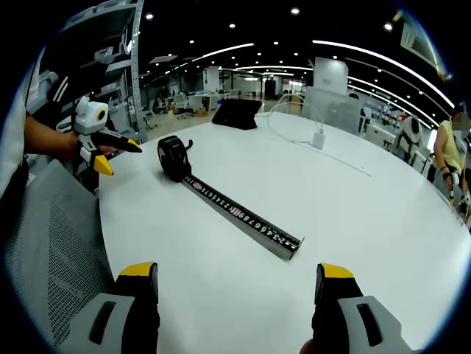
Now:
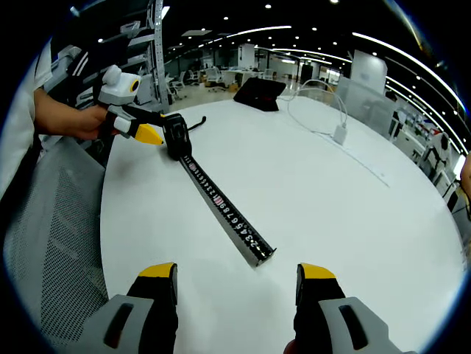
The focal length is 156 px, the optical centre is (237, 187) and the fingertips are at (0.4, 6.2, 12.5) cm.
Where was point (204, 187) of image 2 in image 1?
[216, 202]
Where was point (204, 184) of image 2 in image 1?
[216, 199]
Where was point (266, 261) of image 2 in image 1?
[296, 252]
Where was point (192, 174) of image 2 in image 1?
[199, 192]
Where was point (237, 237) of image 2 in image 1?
[265, 238]
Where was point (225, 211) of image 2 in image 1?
[245, 219]
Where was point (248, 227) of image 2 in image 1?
[272, 228]
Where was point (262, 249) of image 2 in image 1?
[291, 243]
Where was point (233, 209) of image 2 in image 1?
[253, 216]
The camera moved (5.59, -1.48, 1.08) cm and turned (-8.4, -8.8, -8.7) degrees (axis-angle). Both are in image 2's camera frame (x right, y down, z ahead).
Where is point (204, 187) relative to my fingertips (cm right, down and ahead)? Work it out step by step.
Match in image 1: (216, 202)
Lens distortion: small
Corrected for the turn = (216, 202) rotated by (8.4, 8.8, 8.7) degrees = (240, 178)
Parallax in x = 240 - 204 = 36 px
Pixels from centre = 240 - 237 = 3 px
Depth = (focal length * move right - pixels from centre * move ahead) / parallax = (156 * 5.59 - 3 * 1.08) / 36 = (872.04 - 3.24) / 36 = 868.8 / 36 = 24.1 cm
Right of the camera: about -5.3 cm
Down from the camera: about 0.1 cm
Offset = (right, down, depth) - fingertips = (-5.3, 0.1, 24.1) - (0.4, 6.2, 12.5) = (-5.7, -6.1, 11.6) cm
Between the fingers? no
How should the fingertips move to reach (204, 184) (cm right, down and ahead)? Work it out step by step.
Match in image 1: (216, 199)
Lens distortion: small
Corrected for the turn = (216, 199) rotated by (8.4, 8.8, 8.7) degrees = (240, 175)
Parallax in x = 240 - 204 = 36 px
Pixels from centre = 240 - 237 = 3 px
Depth = (focal length * move right - pixels from centre * move ahead) / parallax = (156 * 5.59 - 3 * 1.08) / 36 = (872.04 - 3.24) / 36 = 868.8 / 36 = 24.1 cm
Right of the camera = (x - centre x) * depth / focal length = (204 - 237) * 24.1 / 156 = -5.1 cm
Down from the camera = (y - centre y) * depth / focal length = (184 - 187) * 24.1 / 156 = -0.5 cm
Offset = (right, down, depth) - fingertips = (-5.1, -0.5, 24.1) - (0.4, 6.2, 12.5) = (-5.5, -6.7, 11.6) cm
Between the fingers? no
